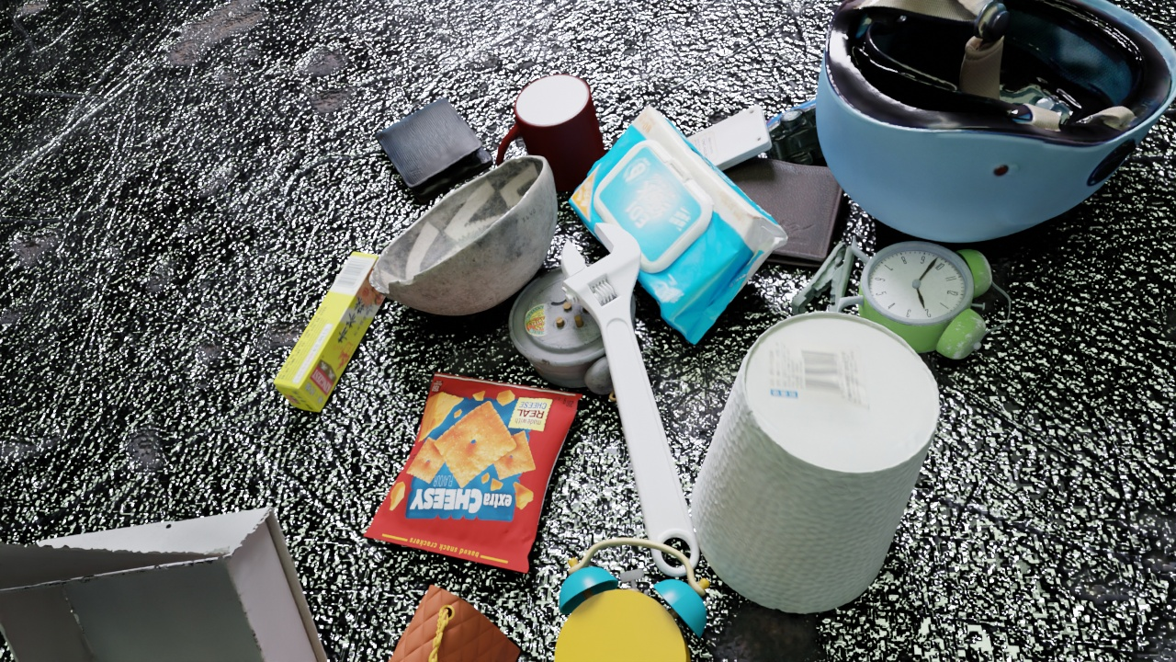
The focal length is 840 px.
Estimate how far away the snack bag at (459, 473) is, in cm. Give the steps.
Edge pixels: (496, 382), (442, 555)
Actual span ≈ 13.8 cm
Apparent span = √((496 - 442)² + (555 - 382)²) = 181 px
Depth = focal length · actual span / apparent span = 840 · 13.8 / 181 = 64.0 cm
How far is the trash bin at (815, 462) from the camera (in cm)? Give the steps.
Edge pixels: (868, 319), (758, 603)
Actual span ≈ 18.5 cm
Apparent span = √((868 - 758)² + (603 - 319)²) = 305 px
Depth = focal length · actual span / apparent span = 840 · 18.5 / 305 = 51.0 cm
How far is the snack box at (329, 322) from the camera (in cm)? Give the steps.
Edge pixels: (377, 256), (291, 404)
Actual span ≈ 15.2 cm
Apparent span = √((377 - 291)² + (404 - 256)²) = 171 px
Depth = focal length · actual span / apparent span = 840 · 15.2 / 171 = 74.7 cm
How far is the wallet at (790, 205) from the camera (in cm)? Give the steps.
Edge pixels: (727, 175), (832, 175)
Actual span ≈ 9.2 cm
Apparent span = 832 - 727 = 105 px
Depth = focal length · actual span / apparent span = 840 · 9.2 / 105 = 73.6 cm
